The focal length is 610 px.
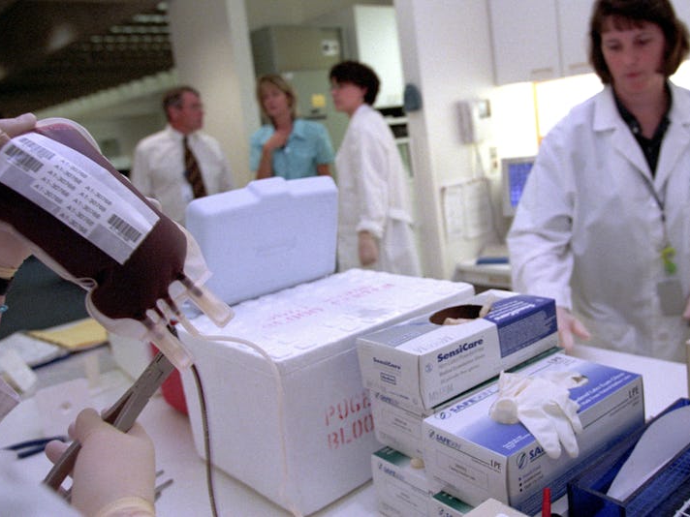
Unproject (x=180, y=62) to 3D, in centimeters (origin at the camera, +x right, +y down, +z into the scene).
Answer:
(-130, -156, 479)

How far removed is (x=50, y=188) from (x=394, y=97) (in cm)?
404

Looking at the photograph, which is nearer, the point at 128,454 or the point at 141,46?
the point at 128,454

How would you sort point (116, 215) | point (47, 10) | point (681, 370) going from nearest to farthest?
point (116, 215) → point (681, 370) → point (47, 10)

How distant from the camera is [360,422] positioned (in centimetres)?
96

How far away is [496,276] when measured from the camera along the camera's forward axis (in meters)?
2.96

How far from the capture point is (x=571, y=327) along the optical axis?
129cm

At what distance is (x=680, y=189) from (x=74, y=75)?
800 cm

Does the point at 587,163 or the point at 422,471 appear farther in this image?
the point at 587,163

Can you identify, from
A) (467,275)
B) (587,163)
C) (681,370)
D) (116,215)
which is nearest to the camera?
(116,215)

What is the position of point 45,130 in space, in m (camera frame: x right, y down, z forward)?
(-0.31, -0.13, 0.62)

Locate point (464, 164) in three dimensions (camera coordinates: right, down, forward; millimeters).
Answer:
(619, -488, 3138)

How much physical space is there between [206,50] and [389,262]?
2443 millimetres

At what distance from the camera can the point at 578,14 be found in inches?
107

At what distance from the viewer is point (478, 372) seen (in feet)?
2.78

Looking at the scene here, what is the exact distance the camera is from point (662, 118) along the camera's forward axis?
1665 millimetres

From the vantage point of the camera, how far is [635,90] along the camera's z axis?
1.60m

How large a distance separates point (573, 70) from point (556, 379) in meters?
2.36

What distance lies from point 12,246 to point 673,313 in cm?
164

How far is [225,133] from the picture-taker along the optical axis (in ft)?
14.8

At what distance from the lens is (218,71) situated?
4.33m

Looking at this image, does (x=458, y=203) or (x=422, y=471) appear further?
(x=458, y=203)

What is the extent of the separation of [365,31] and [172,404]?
3.56 metres
